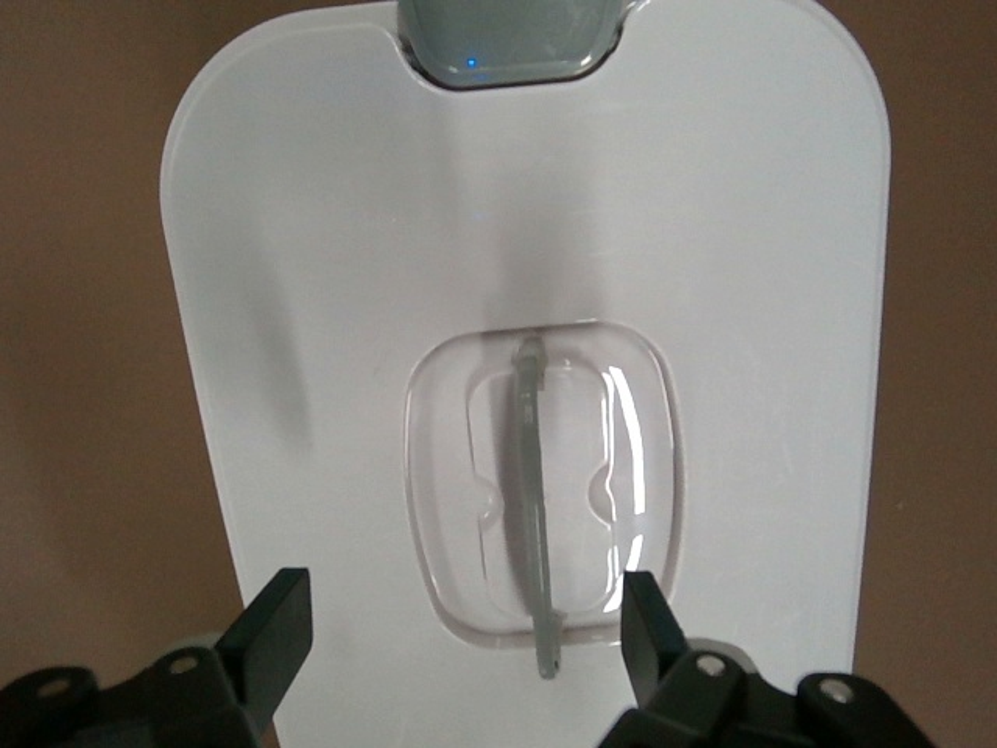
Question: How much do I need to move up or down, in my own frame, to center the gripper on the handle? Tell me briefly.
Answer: About 1.0 cm up.

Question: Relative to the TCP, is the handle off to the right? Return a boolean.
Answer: True

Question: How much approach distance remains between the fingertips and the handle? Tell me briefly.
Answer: 5.2 cm or so.

